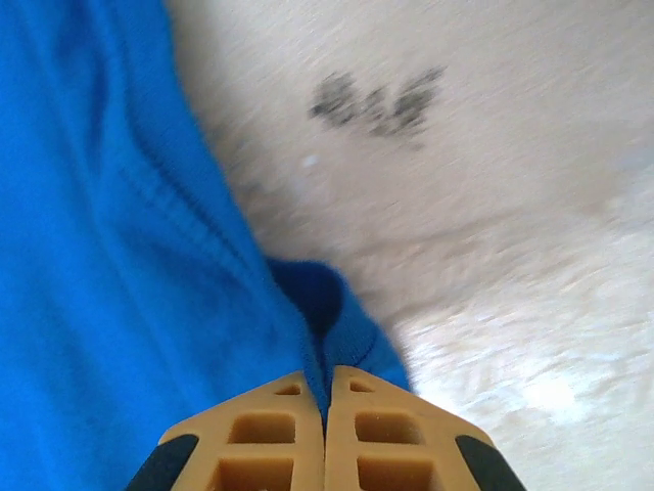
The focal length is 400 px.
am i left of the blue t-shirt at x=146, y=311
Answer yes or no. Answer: No
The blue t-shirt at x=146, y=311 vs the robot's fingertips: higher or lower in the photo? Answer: Higher
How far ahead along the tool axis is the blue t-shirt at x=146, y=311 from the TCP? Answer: 2.4 cm
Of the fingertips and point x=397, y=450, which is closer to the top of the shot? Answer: The fingertips
